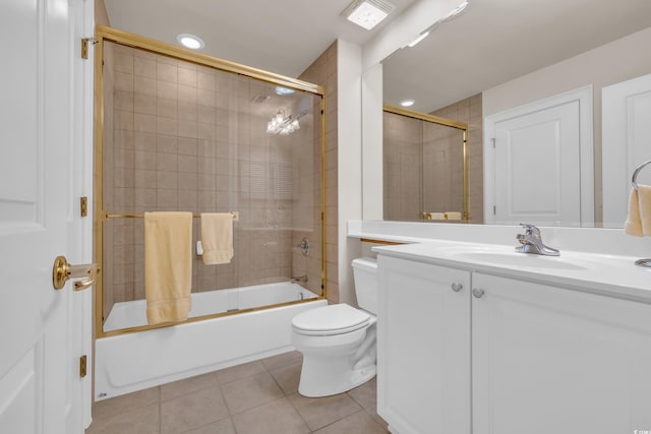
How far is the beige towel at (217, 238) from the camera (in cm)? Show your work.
Endpoints: (217, 212), (217, 264)
Physical size ~ 37.1 cm
Size in pixels = 264 - 212 = 52 px
Focal length ~ 280 px
Distance = focal length * physical size / size in pixels = 280 * 37.1 / 52 = 199.8 cm
